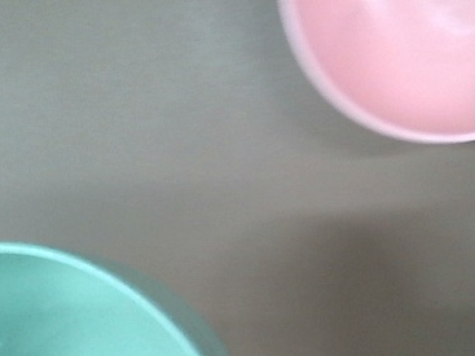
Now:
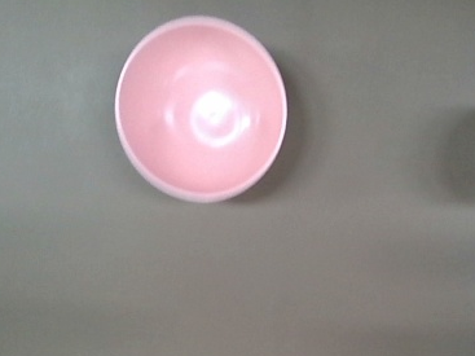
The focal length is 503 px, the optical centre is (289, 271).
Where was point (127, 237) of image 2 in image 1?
[312, 222]
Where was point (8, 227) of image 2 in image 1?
[138, 224]
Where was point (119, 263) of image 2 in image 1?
[303, 264]
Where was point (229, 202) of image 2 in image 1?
out of view
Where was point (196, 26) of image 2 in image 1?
out of view
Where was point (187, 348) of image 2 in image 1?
out of view
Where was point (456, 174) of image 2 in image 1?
out of view
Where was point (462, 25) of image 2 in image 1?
out of view
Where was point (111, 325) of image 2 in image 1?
out of view
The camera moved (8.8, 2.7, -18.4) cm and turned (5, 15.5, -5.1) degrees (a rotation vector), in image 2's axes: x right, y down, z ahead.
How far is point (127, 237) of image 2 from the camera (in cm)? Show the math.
In image 1: (312, 222)
Lens distortion: small
With the camera's turn undone = (312, 222) rotated by (-5, -15.5, 5.1) degrees = (177, 262)
Disparity in x = 177 - 127 = 50 px
Pixels from centre = 177 - 289 = -112 px
Depth = (focal length · move right - pixels from centre · move ahead) / disparity = (503 · 8.8 - (-112) · (-18.4)) / 50 = (4426.4 - 2060.8) / 50 = 2365.6 / 50 = 47.3 cm
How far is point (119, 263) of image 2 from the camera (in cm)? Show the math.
In image 1: (303, 264)
Lens distortion: small
With the camera's turn undone = (303, 264) rotated by (-5, -15.5, 5.1) degrees = (163, 304)
Disparity in x = 163 - 119 = 44 px
Pixels from centre = 163 - 289 = -126 px
Depth = (focal length · move right - pixels from centre · move ahead) / disparity = (503 · 8.8 - (-126) · (-18.4)) / 44 = (4426.4 - 2318.4) / 44 = 2108 / 44 = 47.9 cm
